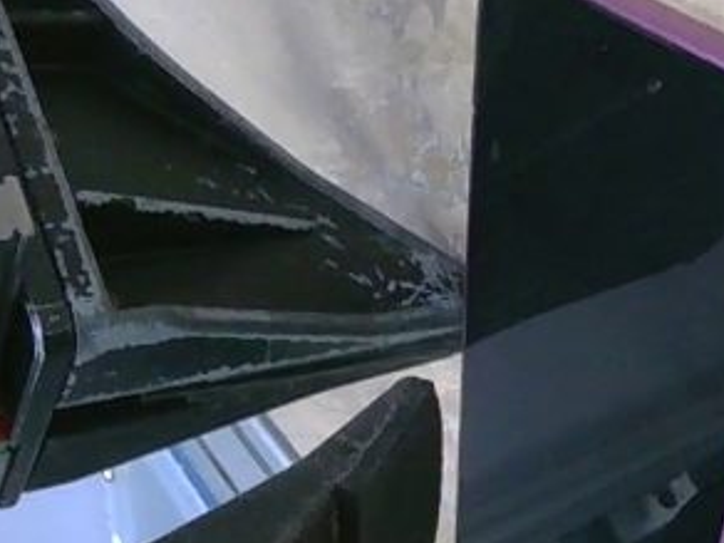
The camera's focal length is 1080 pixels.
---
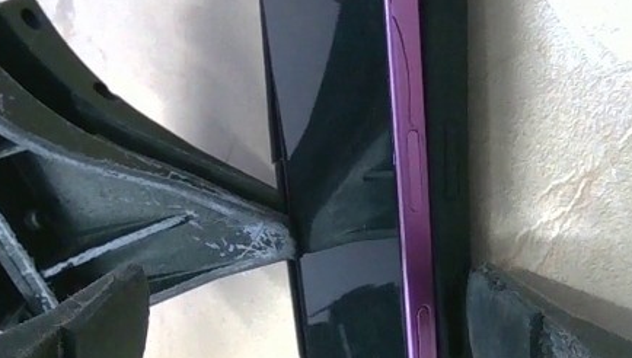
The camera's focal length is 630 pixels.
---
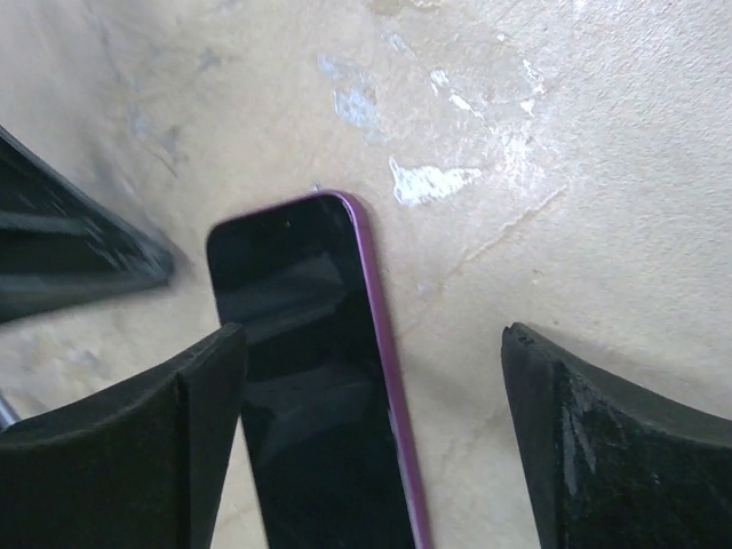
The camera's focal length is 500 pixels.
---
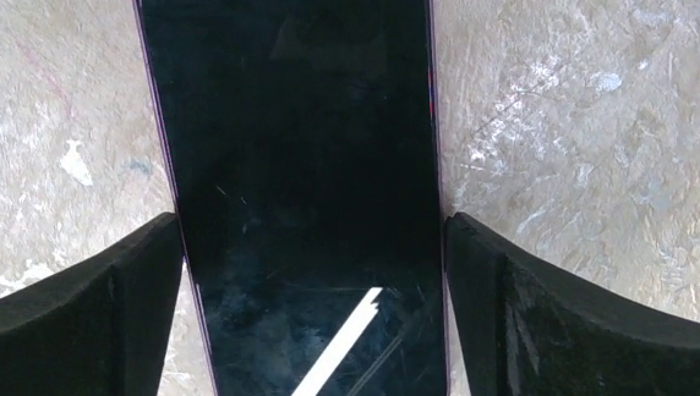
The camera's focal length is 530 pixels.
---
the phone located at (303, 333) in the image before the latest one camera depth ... 178 mm
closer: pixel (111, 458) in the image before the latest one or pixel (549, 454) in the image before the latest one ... pixel (111, 458) in the image before the latest one
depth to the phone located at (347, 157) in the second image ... 156 mm
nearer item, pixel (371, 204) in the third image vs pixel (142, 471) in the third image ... pixel (142, 471) in the third image
